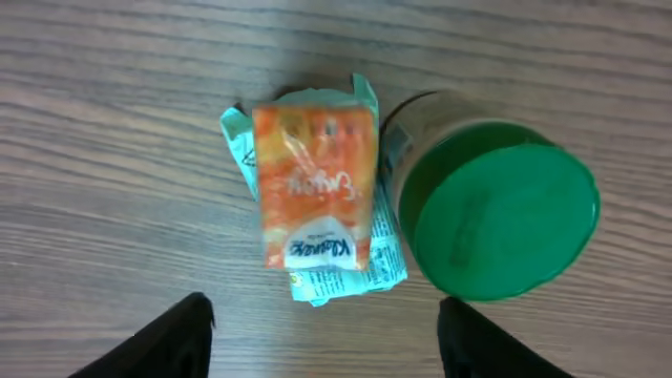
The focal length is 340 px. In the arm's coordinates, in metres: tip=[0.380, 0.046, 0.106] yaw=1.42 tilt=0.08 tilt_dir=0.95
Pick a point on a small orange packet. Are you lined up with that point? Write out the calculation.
Small orange packet: pixel (316, 142)
Spot straight below the gripper: (324, 215)
Gap right in the picture ≈ -0.003 m
Gap up in the picture ≈ 0.031 m
Picture right, in the arm's axes = (cos(yaw), sin(yaw)) = (cos(1.42), sin(1.42)) = (0.150, 0.989)
Picture up, in the arm's axes = (-sin(yaw), cos(yaw)) = (-0.989, 0.150)
Move = gap right * picture right + gap up * picture up = -0.003 * (0.150, 0.989) + 0.031 * (-0.989, 0.150) = (-0.031, 0.002) m
Target = tip + move = (0.380, 0.046) + (-0.031, 0.002) = (0.349, 0.048) m
Distance to move = sqrt((-0.031)^2 + 0.002^2) = 0.031 m
Lined up (within 0.02 m)? 0.031 >= 0.02, so no
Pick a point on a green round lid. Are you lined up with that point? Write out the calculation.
Green round lid: pixel (509, 215)
Spot straight below the gripper: (324, 215)
Gap right in the picture ≈ 0.063 m
Gap up in the picture ≈ 0.013 m
Picture right, in the arm's axes = (cos(yaw), sin(yaw)) = (cos(1.42), sin(1.42)) = (0.150, 0.989)
Picture up, in the arm's axes = (-sin(yaw), cos(yaw)) = (-0.989, 0.150)
Move = gap right * picture right + gap up * picture up = 0.063 * (0.150, 0.989) + 0.013 * (-0.989, 0.150) = (-0.003, 0.064) m
Target = tip + move = (0.380, 0.046) + (-0.003, 0.064) = (0.377, 0.110) m
Distance to move = sqrt((-0.003)^2 + 0.064^2) = 0.064 m
Lined up (within 0.02 m)? 0.064 >= 0.02, so no
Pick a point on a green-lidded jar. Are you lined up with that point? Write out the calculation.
Green-lidded jar: pixel (494, 195)
Spot straight below the gripper: (324, 215)
Gap right in the picture ≈ 0.056 m
Gap up in the picture ≈ 0.021 m
Picture right, in the arm's axes = (cos(yaw), sin(yaw)) = (cos(1.42), sin(1.42)) = (0.150, 0.989)
Picture up, in the arm's axes = (-sin(yaw), cos(yaw)) = (-0.989, 0.150)
Move = gap right * picture right + gap up * picture up = 0.056 * (0.150, 0.989) + 0.021 * (-0.989, 0.150) = (-0.012, 0.059) m
Target = tip + move = (0.380, 0.046) + (-0.012, 0.059) = (0.368, 0.105) m
Distance to move = sqrt((-0.012)^2 + 0.059^2) = 0.060 m
Lined up (within 0.02 m)? 0.060 >= 0.02, so no
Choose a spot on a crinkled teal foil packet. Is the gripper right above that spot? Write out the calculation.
Crinkled teal foil packet: pixel (320, 285)
Spot straight below the gripper: (324, 215)
Gap right in the picture ≈ -0.001 m
Gap up in the picture ≈ -0.059 m
Picture right, in the arm's axes = (cos(yaw), sin(yaw)) = (cos(1.42), sin(1.42)) = (0.150, 0.989)
Picture up, in the arm's axes = (-sin(yaw), cos(yaw)) = (-0.989, 0.150)
Move = gap right * picture right + gap up * picture up = -0.001 * (0.150, 0.989) + (-0.059) * (-0.989, 0.150) = (0.058, -0.010) m
Target = tip + move = (0.380, 0.046) + (0.058, -0.010) = (0.438, 0.036) m
Distance to move = sqrt(0.058^2 + (-0.010)^2) = 0.059 m
Lined up (within 0.02 m)? 0.059 >= 0.02, so no
